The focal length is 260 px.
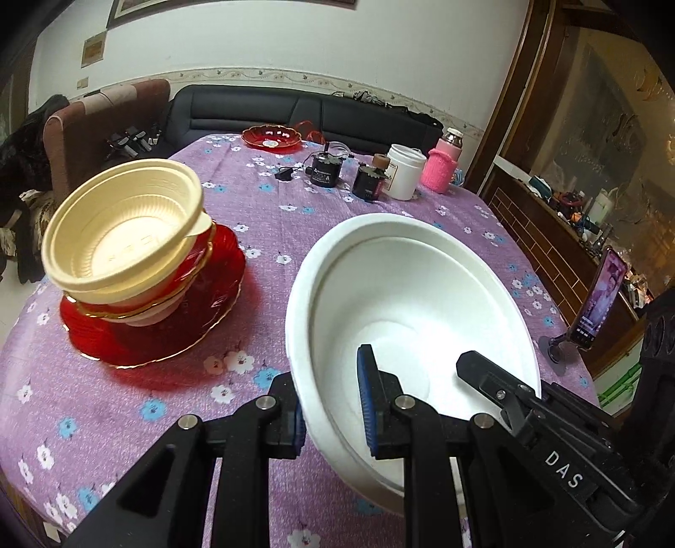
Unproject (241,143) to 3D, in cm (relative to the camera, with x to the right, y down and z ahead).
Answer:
(-25.7, -38.0, 59.2)

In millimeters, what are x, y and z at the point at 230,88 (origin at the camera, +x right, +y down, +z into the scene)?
(-657, -1213, 1162)

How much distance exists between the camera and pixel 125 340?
0.176 m

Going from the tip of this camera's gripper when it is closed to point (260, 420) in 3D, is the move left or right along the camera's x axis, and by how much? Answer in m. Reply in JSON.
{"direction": "left", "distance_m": 0.023}

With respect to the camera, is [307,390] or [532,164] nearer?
[307,390]

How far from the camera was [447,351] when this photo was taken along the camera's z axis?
154 mm

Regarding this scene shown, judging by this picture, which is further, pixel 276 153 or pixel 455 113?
pixel 455 113

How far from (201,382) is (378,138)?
158.7cm

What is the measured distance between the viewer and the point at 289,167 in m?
0.526

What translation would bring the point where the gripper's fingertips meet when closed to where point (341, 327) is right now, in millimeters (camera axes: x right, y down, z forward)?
(2, -13, -1)

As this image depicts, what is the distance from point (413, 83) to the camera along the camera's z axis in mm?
1317

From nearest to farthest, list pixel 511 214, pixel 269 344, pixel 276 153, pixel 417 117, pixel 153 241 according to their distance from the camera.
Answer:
pixel 153 241 → pixel 269 344 → pixel 276 153 → pixel 511 214 → pixel 417 117

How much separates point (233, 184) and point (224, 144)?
0.811ft

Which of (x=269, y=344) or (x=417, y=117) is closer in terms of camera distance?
(x=269, y=344)

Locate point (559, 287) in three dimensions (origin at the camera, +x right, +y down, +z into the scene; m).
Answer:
(0.927, 0.012, 0.787)

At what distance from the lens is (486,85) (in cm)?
125.6

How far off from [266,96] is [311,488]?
1686mm

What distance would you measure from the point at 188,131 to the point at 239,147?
1.043 meters

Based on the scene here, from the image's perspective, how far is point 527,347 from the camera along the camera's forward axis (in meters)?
0.124

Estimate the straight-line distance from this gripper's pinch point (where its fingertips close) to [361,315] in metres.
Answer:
0.024

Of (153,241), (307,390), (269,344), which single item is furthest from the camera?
(269,344)

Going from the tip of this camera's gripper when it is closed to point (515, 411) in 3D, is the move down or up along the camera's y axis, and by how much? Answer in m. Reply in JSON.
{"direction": "down", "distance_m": 0.025}

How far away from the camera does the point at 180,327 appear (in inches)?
8.17

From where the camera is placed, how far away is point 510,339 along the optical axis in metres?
0.136

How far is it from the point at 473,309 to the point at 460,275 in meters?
0.025

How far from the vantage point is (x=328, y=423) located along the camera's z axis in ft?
0.232

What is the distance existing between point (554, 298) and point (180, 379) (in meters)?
1.224
